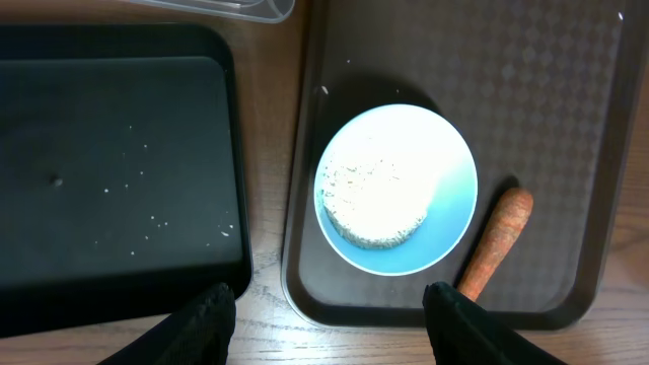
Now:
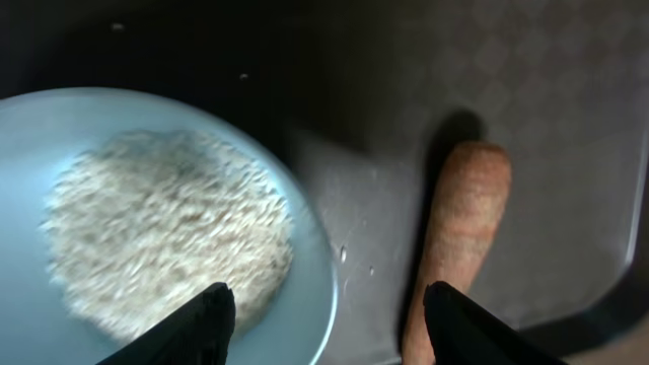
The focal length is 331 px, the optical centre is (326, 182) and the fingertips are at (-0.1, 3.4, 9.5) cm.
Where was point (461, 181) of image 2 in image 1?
[513, 200]
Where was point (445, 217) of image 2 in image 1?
[502, 216]
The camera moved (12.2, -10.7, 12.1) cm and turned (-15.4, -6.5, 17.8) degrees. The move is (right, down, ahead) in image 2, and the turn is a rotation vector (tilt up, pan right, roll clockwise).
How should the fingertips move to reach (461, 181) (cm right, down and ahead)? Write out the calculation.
In image 1: (513, 200)
Lens distortion: small
Corrected for the turn = (513, 200) rotated by (15.4, 6.5, -17.8) degrees = (558, 36)
Disparity in y = 36 − 181 = -145 px
Pixels from centre = 36 − 182 = -146 px
Depth = (focal length × move down − pixels from centre × move ahead) / disparity = (331 × (-10.7) − (-146) × 12.1) / (-145) = (-3541.7 − (-1766.6)) / (-145) = -1775.1 / (-145) = 12.2 cm
Right of the camera = (x − centre x) × depth / focal length = (461 − 326) × 12.2 / 331 = 5.0 cm
Down from the camera = (y − centre y) × depth / focal length = (181 − 182) × 12.2 / 331 = 0.0 cm
From the fingertips = (right, down, depth) − fingertips = (5.0, 0.0, 12.2) − (-0.1, 3.4, 9.5) = (5.1, -3.4, 2.7) cm
Is that point where the fingertips would close? no
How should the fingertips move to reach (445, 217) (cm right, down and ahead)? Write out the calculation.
In image 1: (502, 216)
Lens distortion: small
Corrected for the turn = (502, 216) rotated by (15.4, 6.5, -17.8) degrees = (548, 59)
Disparity in y = 59 − 217 = -158 px
Pixels from centre = 59 − 182 = -123 px
Depth = (focal length × move down − pixels from centre × move ahead) / disparity = (331 × (-10.7) − (-123) × 12.1) / (-158) = (-3541.7 − (-1488.3)) / (-158) = -2053.4 / (-158) = 13.0 cm
Right of the camera = (x − centre x) × depth / focal length = (445 − 326) × 13.0 / 331 = 4.7 cm
Down from the camera = (y − centre y) × depth / focal length = (217 − 182) × 13.0 / 331 = 1.4 cm
From the fingertips = (right, down, depth) − fingertips = (4.7, 1.4, 13.0) − (-0.1, 3.4, 9.5) = (4.8, -2.0, 3.5) cm
Is that point where the fingertips would close? no
